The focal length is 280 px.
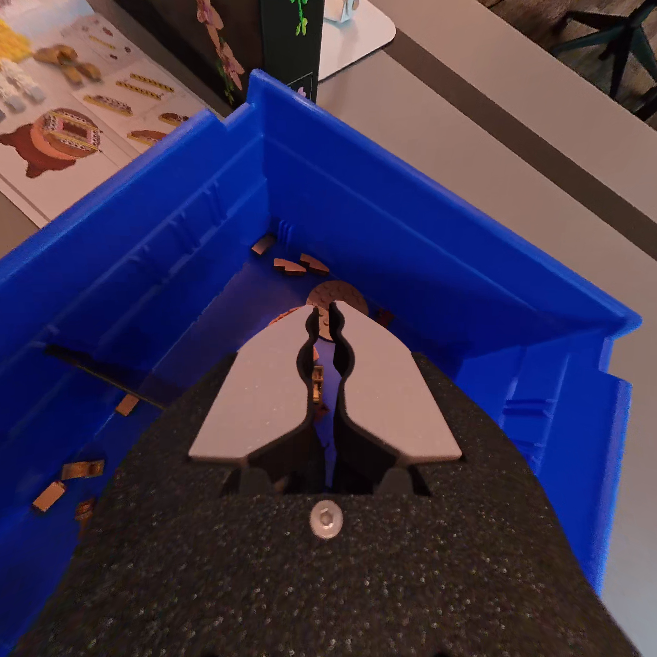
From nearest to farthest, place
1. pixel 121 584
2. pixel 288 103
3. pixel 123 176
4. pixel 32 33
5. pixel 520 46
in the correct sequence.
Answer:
pixel 121 584
pixel 123 176
pixel 288 103
pixel 32 33
pixel 520 46

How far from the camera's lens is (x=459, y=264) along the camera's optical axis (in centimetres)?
15.0

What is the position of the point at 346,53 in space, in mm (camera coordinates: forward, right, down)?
(300, 19, -299)

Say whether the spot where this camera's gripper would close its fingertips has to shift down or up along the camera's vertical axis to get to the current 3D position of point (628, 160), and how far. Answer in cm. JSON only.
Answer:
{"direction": "up", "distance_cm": 18.3}

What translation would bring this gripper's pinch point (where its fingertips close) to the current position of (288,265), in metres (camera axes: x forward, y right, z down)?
(0.061, -0.028, -0.037)

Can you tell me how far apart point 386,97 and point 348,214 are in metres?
0.23

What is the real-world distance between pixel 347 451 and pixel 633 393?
296 mm

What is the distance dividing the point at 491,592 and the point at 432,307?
16.1 centimetres

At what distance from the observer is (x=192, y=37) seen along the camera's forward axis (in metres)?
0.23

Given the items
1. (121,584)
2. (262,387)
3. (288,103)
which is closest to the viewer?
(121,584)

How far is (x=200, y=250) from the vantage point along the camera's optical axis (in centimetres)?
15.5

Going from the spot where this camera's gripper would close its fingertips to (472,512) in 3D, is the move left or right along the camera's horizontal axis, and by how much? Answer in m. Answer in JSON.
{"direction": "right", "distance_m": 0.029}

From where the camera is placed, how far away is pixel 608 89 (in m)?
1.45

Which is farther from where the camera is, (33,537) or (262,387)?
(33,537)

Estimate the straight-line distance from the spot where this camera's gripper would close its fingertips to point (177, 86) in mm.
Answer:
283

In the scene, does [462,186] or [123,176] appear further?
[462,186]

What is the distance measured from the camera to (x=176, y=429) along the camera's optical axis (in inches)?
2.71

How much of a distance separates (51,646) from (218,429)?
0.04m

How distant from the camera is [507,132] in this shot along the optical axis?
0.998 ft

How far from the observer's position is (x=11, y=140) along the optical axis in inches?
8.65

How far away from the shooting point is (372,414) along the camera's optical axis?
7.3 cm

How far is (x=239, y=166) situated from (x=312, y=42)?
15.1cm

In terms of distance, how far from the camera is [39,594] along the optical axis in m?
0.14

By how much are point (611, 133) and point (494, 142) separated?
16.3 cm

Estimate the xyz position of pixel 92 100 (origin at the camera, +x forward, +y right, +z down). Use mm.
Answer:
(241, -207, -200)

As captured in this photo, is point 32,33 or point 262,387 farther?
point 32,33

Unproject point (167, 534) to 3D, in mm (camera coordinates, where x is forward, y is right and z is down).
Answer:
(47, -28, 35)
